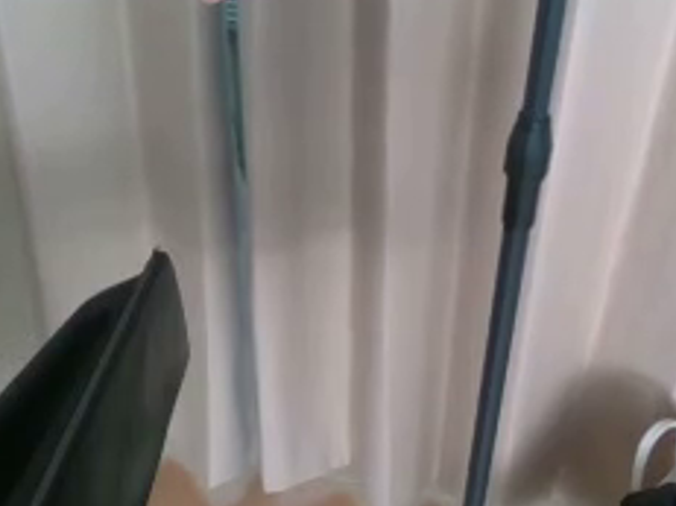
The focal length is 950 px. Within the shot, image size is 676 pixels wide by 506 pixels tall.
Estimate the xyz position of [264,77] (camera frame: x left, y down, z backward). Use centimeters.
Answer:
(7.1, -17.7, -101.4)

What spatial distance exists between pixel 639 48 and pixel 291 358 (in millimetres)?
599

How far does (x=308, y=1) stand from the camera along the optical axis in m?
0.988

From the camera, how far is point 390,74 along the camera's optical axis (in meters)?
0.980

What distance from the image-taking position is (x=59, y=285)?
4.215ft

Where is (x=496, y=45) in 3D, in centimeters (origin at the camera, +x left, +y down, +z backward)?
(-16.5, -21.4, -99.9)

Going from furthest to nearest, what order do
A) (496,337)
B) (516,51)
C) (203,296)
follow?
(203,296) → (516,51) → (496,337)

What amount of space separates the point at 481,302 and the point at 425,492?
1.279ft

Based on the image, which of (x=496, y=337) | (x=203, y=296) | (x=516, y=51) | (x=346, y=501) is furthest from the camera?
(x=346, y=501)

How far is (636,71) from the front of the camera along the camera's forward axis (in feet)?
3.155

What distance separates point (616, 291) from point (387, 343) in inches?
11.54

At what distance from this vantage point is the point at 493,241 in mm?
1123

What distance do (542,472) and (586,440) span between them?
86 mm

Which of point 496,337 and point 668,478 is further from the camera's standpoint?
point 668,478

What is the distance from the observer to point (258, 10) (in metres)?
0.965

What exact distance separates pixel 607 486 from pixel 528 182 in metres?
0.756

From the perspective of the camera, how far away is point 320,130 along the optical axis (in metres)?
1.084

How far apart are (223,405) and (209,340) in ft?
0.415

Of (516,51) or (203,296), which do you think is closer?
(516,51)

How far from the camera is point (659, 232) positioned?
107.2 cm

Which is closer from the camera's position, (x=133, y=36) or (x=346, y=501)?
(x=133, y=36)

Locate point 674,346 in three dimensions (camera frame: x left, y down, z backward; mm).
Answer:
(-407, 112, -1116)

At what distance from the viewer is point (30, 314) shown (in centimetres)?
143.0
